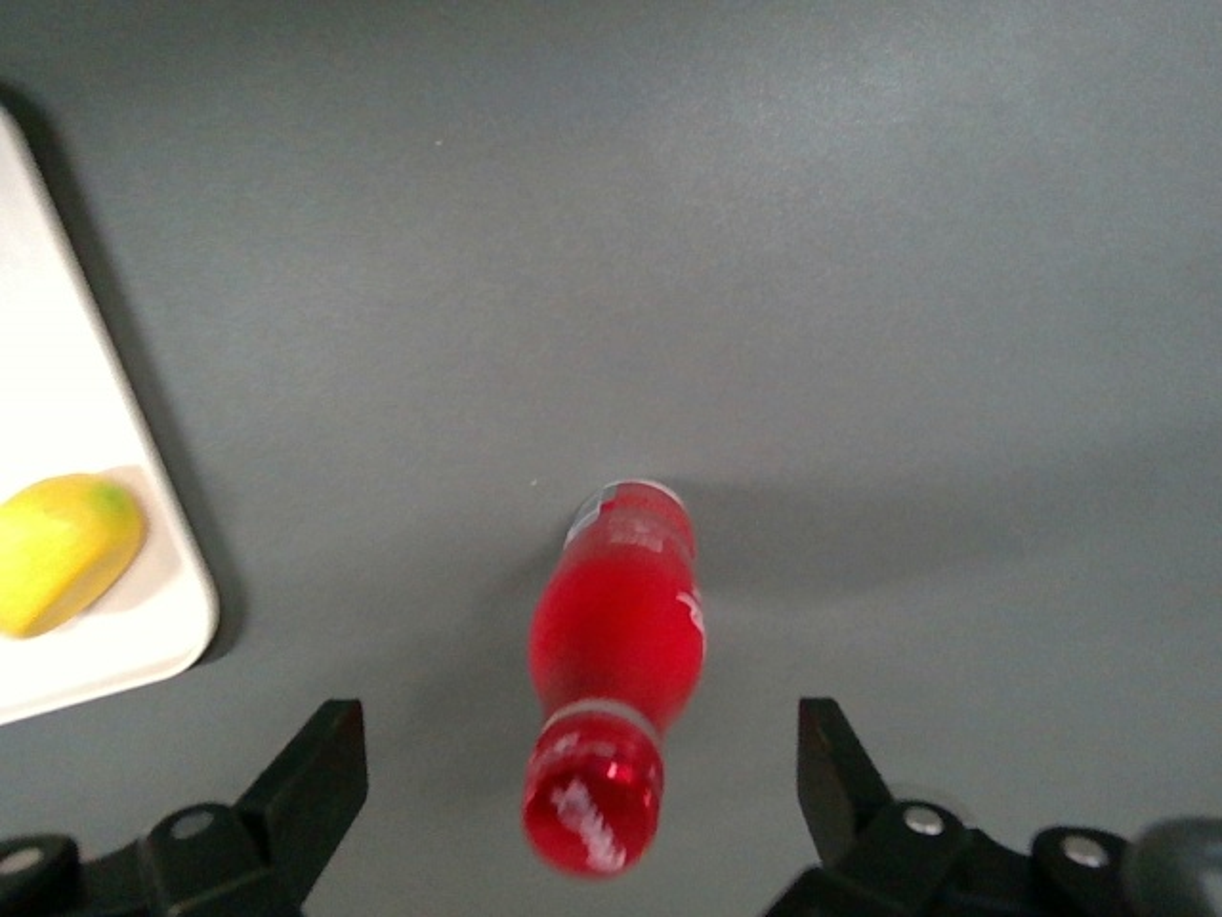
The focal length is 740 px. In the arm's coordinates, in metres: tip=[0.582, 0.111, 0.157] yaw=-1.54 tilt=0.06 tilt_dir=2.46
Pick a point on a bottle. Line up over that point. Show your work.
Bottle: at (617, 631)
Spot straight below the gripper: (573, 712)
Gap right in the picture ≈ 0.008 m
Gap up in the picture ≈ 0.005 m
Picture right, in the arm's axes = (cos(yaw), sin(yaw)) = (cos(-1.54), sin(-1.54)) = (0.031, -1.000)
Picture up, in the arm's axes = (-sin(yaw), cos(yaw)) = (1.000, 0.031)
Move = gap right · picture right + gap up · picture up = 0.008 · (0.031, -1.000) + 0.005 · (1.000, 0.031) = (0.005, -0.008) m
Target = tip + move = (0.582, 0.111) + (0.005, -0.008) = (0.587, 0.103) m
Length of the move = √(0.005² + (-0.008)²) = 0.009 m
Lined up to begin with (within 0.02 m)? 0.009 < 0.02, so yes
